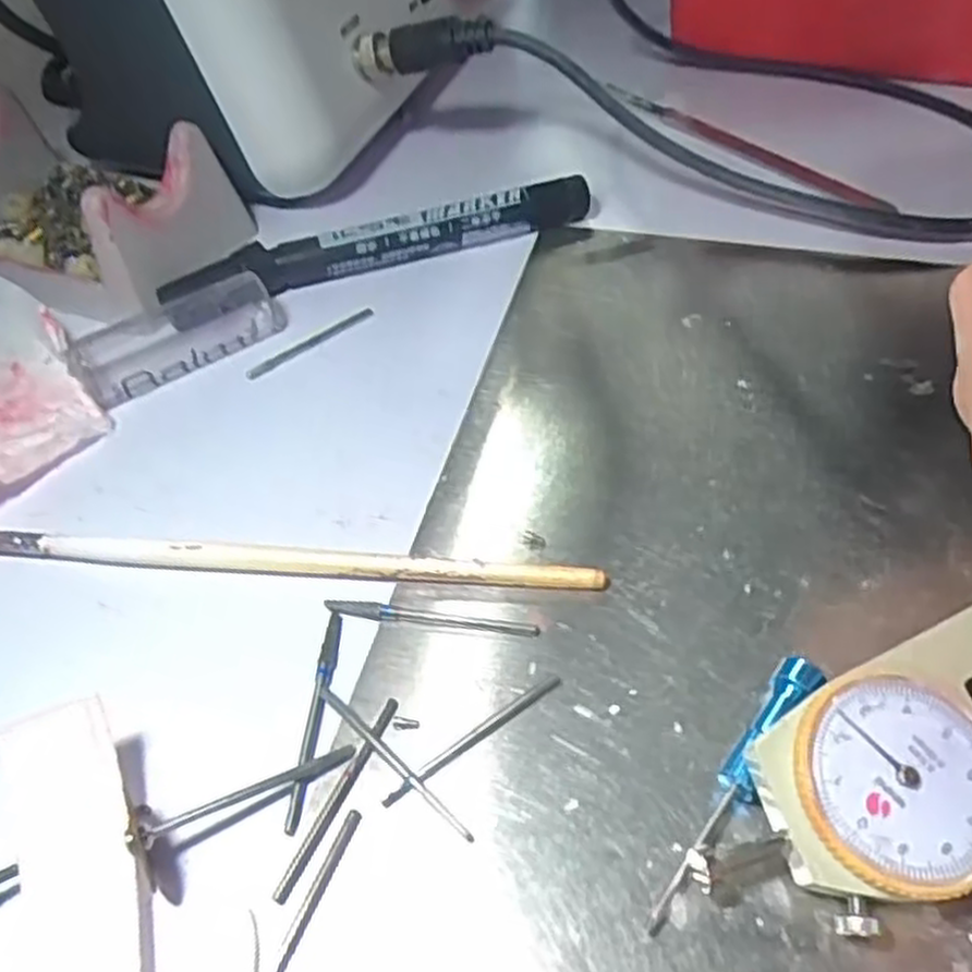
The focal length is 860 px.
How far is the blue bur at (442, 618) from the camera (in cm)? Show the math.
Edge pixels: (325, 604), (540, 633)
Physical size across the line of sight ≈ 4.9 cm
Size in the image = √((540 - 325)² + (633 - 604)²) = 217 px
Depth = focal length × physical size / size in the image = 860 × 4.9 / 217 = 19.4 cm
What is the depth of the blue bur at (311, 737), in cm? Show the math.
Edge pixels: (338, 613), (286, 834)
Physical size across the line of sight ≈ 4.8 cm
Size in the image = √((338 - 286)² + (834 - 613)²) = 227 px
Depth = focal length × physical size / size in the image = 860 × 4.8 / 227 = 18.2 cm
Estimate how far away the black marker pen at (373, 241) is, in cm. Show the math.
Edge pixels: (158, 290), (589, 200)
Physical size across the line of sight ≈ 14.6 cm
Size in the image = √((589 - 158)² + (290 - 200)²) = 440 px
Depth = focal length × physical size / size in the image = 860 × 14.6 / 440 = 28.5 cm
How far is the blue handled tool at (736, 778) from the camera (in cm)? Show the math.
Edge pixels: (806, 657), (654, 935)
Physical size across the line of sight ≈ 6.0 cm
Size in the image = √((806 - 654)² + (935 - 657)²) = 317 px
Depth = focal length × physical size / size in the image = 860 × 6.0 / 317 = 16.3 cm
